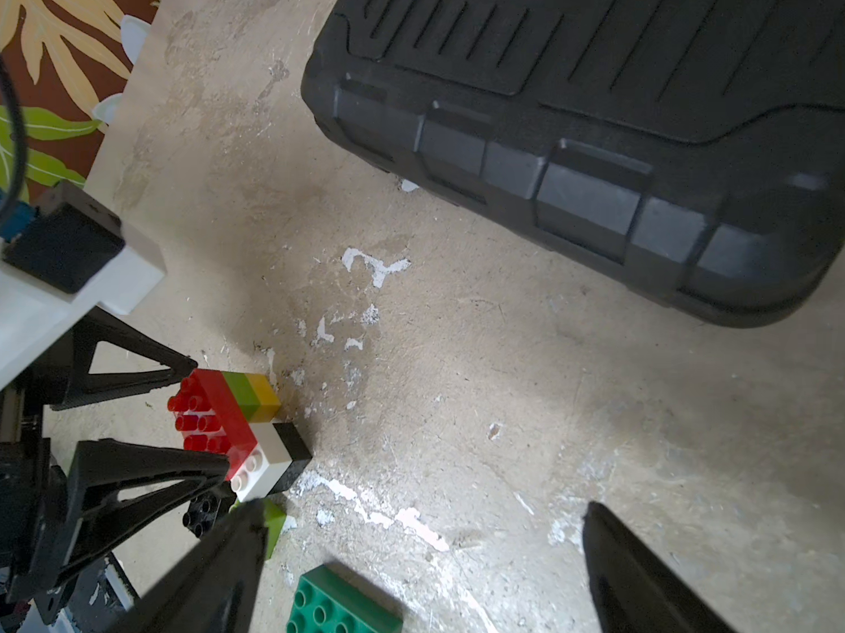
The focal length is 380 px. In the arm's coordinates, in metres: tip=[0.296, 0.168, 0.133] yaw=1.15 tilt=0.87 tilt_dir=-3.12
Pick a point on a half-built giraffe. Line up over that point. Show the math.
Half-built giraffe: pixel (239, 408)
Going straight down, the gripper lands at: (525, 477)
Gap right in the image ≈ -0.177 m
Gap up in the image ≈ 0.035 m
Image right, in the arm's axes = (cos(yaw), sin(yaw)) = (cos(1.15), sin(1.15)) = (0.408, 0.913)
Image up, in the arm's axes = (-sin(yaw), cos(yaw)) = (-0.913, 0.408)
Move = gap right * image right + gap up * image up = -0.177 * (0.408, 0.913) + 0.035 * (-0.913, 0.408) = (-0.104, -0.147) m
Target = tip + move = (0.296, 0.168) + (-0.104, -0.147) = (0.192, 0.021) m
Length of the move = sqrt((-0.104)^2 + (-0.147)^2) = 0.180 m
Lined up before the move (within 0.02 m)? 0.180 >= 0.02, so no
